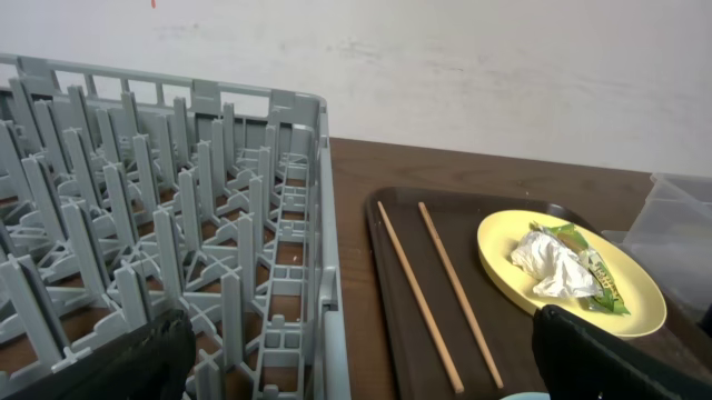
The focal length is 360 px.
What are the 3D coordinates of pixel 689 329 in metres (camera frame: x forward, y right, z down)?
(0.339, 0.313, 0.122)

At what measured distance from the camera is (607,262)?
16.24 inches

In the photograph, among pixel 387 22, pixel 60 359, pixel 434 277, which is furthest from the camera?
pixel 387 22

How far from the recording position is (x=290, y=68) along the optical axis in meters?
0.55

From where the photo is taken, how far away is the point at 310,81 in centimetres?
56.0

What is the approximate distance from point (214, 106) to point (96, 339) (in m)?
0.31

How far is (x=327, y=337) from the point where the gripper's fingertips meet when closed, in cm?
7.8

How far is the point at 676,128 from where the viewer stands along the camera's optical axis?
2.163ft

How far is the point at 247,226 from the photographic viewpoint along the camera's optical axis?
24.5cm

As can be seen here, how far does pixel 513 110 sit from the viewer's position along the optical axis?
0.61 metres

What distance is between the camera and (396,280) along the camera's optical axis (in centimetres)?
34.6

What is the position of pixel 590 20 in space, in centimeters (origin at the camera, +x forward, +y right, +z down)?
(54.6, 35.3, -27.5)

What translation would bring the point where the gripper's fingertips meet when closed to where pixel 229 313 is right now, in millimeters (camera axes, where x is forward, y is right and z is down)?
(125, -78, 36)

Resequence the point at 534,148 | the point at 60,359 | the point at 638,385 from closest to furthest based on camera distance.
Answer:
the point at 638,385 < the point at 60,359 < the point at 534,148

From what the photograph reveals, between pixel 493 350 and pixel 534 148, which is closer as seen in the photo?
pixel 493 350

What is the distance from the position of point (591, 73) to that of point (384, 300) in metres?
0.55

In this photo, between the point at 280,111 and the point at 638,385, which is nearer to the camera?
the point at 638,385

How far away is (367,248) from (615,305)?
0.25 metres

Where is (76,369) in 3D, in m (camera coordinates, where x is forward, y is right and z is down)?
(0.061, -0.049, 0.029)

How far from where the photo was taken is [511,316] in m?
0.33

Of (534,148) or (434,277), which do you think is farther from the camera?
(534,148)

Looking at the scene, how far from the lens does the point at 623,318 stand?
34.5cm

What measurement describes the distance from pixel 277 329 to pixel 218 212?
0.16 m

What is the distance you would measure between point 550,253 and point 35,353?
0.42 metres

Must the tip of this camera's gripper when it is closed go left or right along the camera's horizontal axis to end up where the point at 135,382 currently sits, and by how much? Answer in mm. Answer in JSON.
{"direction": "left", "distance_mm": 45}

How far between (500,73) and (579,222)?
263mm

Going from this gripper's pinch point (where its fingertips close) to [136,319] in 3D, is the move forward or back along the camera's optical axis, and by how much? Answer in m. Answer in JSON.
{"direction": "forward", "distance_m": 0.123}
